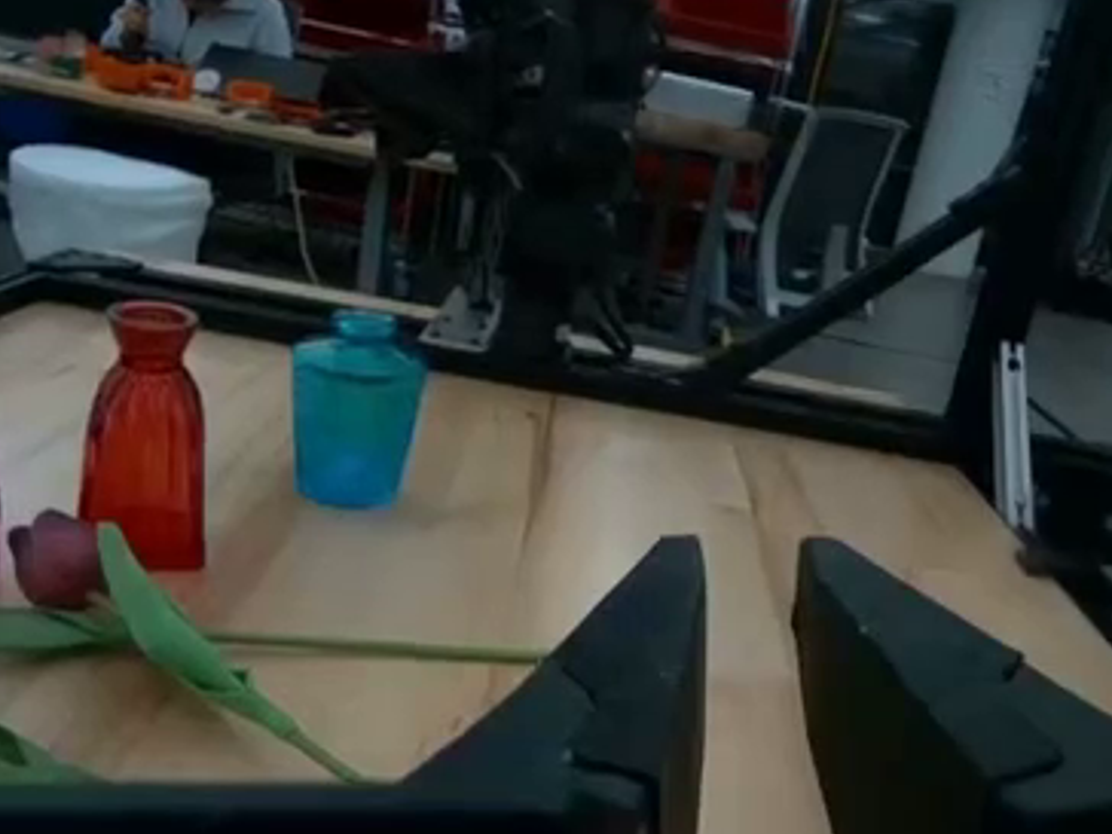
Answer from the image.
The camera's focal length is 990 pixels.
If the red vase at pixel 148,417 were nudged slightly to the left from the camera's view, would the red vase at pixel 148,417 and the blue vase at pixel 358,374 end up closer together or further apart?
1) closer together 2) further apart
2
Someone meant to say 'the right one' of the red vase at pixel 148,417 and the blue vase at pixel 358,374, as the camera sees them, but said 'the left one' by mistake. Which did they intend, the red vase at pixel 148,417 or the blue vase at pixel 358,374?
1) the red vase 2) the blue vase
2
